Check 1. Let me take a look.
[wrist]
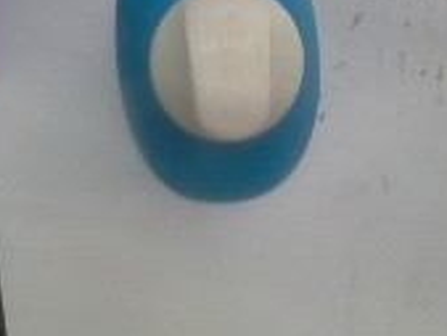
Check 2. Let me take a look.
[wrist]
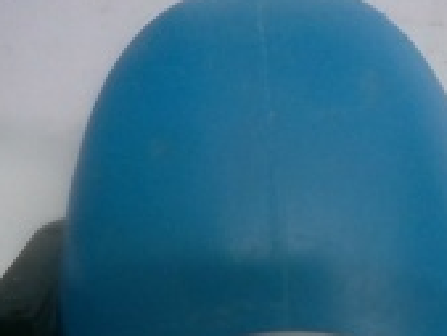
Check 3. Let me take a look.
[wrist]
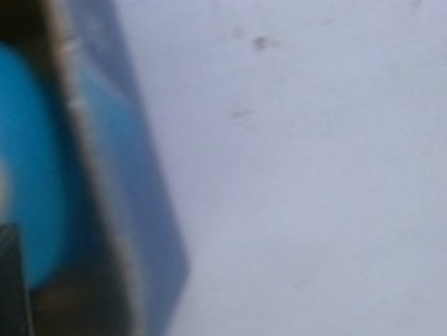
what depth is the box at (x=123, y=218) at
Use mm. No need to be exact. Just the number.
183

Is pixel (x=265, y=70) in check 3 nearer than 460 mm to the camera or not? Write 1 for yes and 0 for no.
1

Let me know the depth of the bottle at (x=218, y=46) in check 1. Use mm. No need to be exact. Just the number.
116

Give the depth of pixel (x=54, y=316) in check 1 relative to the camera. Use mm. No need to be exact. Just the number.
319

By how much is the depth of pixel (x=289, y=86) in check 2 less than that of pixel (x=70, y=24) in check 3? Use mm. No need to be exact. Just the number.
100

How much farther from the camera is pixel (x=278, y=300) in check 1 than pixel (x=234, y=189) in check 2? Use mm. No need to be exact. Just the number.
254

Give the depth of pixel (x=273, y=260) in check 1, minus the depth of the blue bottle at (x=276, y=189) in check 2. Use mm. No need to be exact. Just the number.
252

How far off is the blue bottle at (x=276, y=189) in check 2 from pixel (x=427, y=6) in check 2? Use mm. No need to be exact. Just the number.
167

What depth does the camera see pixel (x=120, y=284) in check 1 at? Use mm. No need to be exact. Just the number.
320

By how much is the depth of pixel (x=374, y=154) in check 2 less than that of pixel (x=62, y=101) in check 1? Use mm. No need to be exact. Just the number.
230

